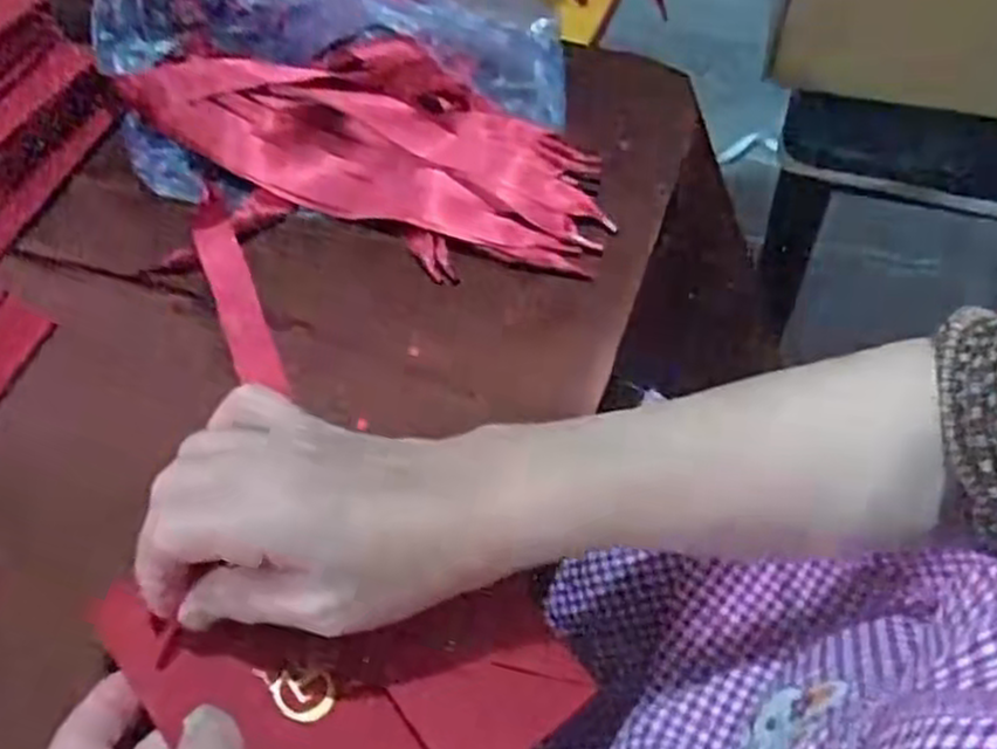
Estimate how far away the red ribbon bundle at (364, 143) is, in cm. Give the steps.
Edges: (115, 87), (604, 212)
Actual size ≈ 28.6 cm
Size in the image = sqrt((604 - 115)^2 + (212 - 87)^2) = 505 px
Focal length ≈ 900 px
Depth = focal length * actual size / size in the image = 900 * 28.6 / 505 = 51.0 cm
